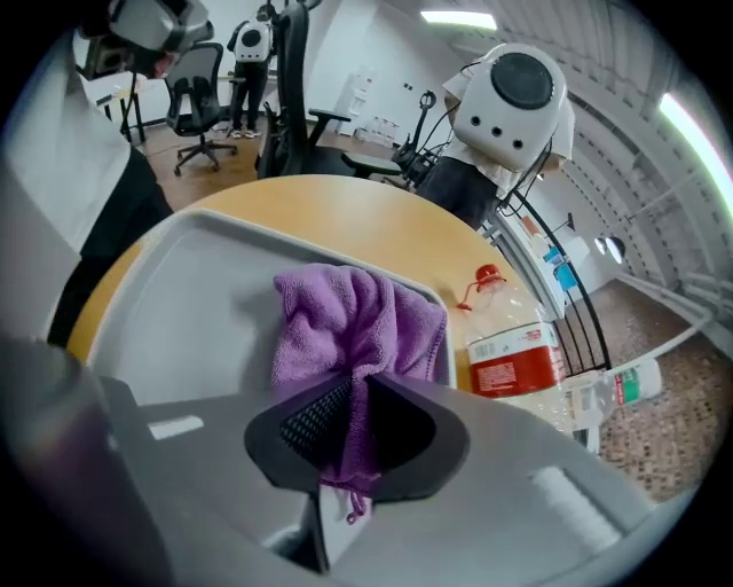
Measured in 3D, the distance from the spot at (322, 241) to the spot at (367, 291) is 0.095 m.
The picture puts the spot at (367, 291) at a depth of 0.118 m.
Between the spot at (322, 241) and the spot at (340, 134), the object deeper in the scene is the spot at (340, 134).
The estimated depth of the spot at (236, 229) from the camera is 0.117 m.
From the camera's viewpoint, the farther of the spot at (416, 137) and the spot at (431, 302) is the spot at (416, 137).
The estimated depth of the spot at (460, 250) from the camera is 0.312 m.
